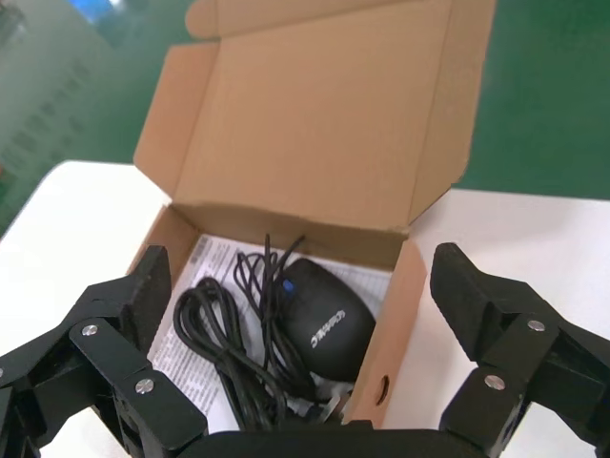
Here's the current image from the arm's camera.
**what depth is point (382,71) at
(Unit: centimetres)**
About 29.9 cm from the camera.

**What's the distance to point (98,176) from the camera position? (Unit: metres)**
I'd estimate 0.528 m.

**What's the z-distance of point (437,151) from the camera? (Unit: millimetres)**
Roughly 250 mm.

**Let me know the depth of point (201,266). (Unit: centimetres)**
Close to 36.7 cm.

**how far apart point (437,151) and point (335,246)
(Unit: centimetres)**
9.3 cm

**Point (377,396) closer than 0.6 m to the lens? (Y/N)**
Y

